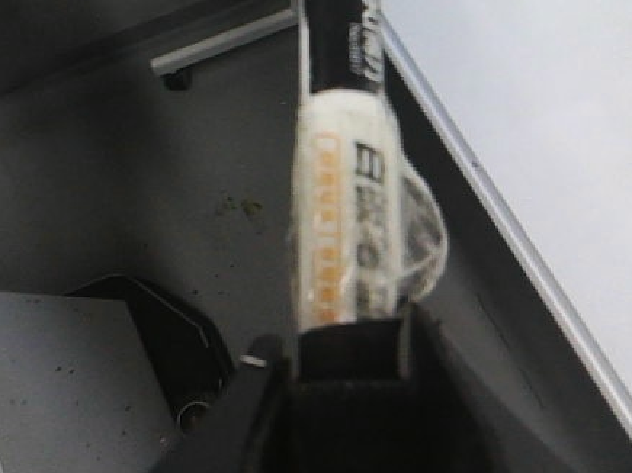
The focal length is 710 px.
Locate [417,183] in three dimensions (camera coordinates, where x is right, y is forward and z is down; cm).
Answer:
(1.7, 11.7, -0.9)

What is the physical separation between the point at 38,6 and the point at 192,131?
1.019 ft

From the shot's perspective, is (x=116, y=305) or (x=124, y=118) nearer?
(x=116, y=305)

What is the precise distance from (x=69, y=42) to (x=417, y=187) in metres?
1.234

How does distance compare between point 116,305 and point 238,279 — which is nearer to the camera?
point 116,305

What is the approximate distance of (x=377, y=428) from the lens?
0.089 m

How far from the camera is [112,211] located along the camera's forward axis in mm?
1211

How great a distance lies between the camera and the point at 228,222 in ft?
3.959

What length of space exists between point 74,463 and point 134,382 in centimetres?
18.9

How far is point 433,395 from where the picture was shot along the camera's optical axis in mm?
91

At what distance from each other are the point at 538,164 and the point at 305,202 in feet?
1.308

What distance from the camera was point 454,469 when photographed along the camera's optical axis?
79mm

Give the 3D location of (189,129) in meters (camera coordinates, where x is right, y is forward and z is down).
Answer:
(-0.223, 1.264, -0.189)

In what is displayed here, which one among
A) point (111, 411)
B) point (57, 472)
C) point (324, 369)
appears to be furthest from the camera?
point (111, 411)

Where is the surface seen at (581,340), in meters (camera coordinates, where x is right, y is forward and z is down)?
(0.176, 0.473, 0.068)

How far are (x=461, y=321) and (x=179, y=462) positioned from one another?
43.48 inches

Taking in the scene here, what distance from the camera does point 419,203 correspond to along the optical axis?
11.7cm

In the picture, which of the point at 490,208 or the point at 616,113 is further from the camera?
the point at 490,208

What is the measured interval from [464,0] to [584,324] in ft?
0.777

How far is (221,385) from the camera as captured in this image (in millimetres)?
1021

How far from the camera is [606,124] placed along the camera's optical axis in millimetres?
428

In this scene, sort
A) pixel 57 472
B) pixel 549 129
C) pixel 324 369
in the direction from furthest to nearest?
pixel 57 472, pixel 549 129, pixel 324 369

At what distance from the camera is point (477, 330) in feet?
3.745
